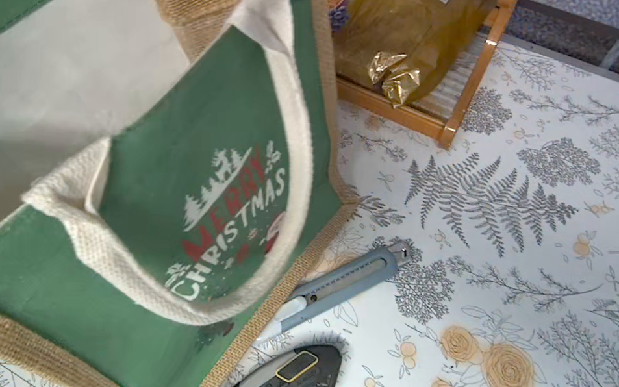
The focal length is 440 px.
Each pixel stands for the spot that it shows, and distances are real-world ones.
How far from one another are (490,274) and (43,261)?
1.188 ft

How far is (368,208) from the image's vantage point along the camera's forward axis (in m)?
0.438

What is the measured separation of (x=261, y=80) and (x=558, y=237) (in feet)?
1.128

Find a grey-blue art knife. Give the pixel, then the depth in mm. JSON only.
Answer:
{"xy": [336, 288], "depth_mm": 395}

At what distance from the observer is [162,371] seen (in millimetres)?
267

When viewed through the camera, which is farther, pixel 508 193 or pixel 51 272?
pixel 508 193

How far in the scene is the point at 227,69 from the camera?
18.7 cm

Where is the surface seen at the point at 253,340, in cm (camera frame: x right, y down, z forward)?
(-4.7, 11.5, 36.3)

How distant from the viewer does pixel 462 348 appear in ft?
1.244

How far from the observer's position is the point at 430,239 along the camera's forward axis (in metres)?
0.423

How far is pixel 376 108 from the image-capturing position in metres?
0.468

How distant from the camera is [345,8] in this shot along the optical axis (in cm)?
48.2

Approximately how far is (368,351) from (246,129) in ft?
0.797

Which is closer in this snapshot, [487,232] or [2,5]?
[2,5]

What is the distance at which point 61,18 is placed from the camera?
274mm

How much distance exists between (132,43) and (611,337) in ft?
1.421

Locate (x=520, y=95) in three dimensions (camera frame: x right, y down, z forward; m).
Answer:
(0.229, -0.100, 0.494)

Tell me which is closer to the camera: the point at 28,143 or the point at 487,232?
the point at 28,143

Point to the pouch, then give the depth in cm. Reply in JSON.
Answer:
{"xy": [56, 285], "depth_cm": 17.6}
